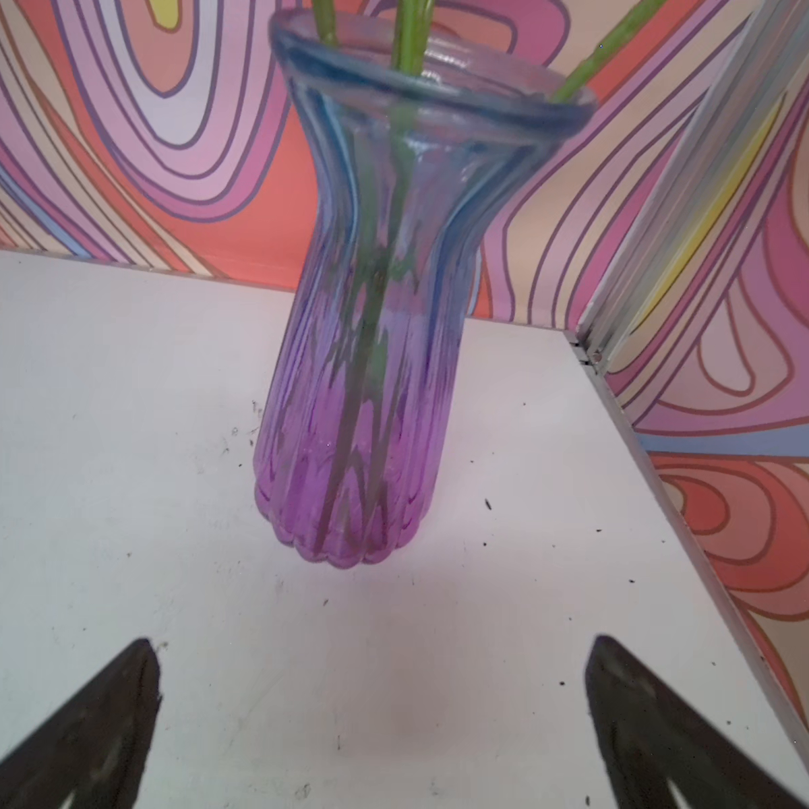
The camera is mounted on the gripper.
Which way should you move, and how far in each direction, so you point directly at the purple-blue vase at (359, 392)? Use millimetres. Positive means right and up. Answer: 0, 5
